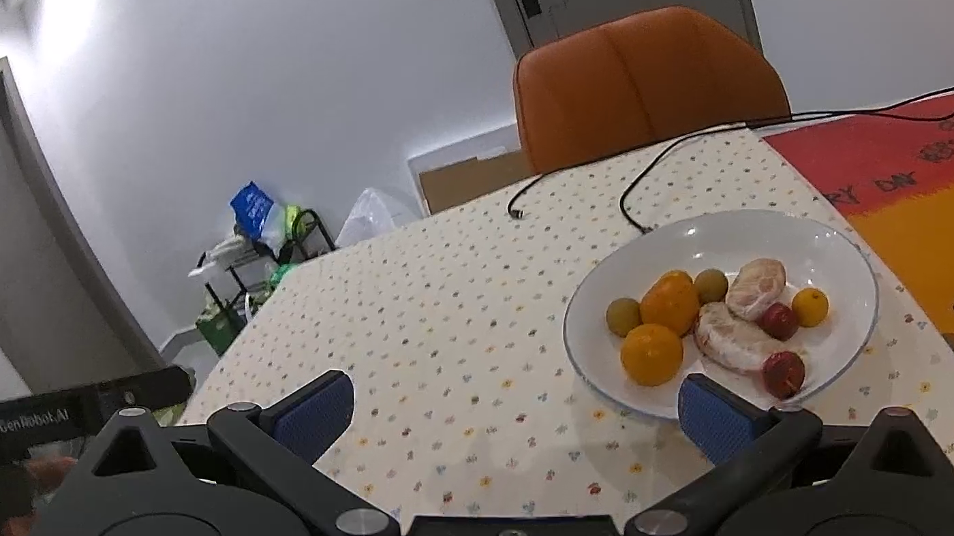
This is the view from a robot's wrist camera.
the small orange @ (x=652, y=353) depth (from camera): 29.2 cm
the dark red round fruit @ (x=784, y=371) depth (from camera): 24.0 cm
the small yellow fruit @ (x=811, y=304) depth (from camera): 28.0 cm
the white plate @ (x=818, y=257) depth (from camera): 31.2 cm
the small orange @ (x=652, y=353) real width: 3.7 cm
